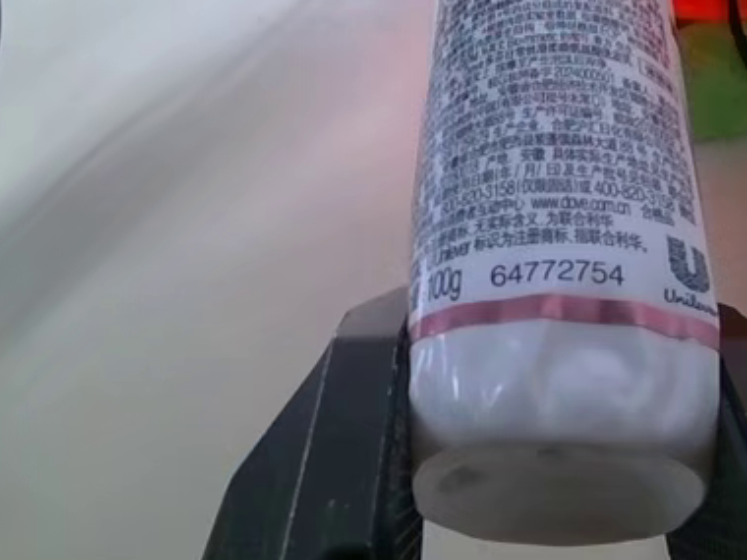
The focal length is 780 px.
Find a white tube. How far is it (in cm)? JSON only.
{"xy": [563, 323], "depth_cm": 6.3}
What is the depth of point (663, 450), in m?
0.06
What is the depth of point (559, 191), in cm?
6.9
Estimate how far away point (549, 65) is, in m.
0.08
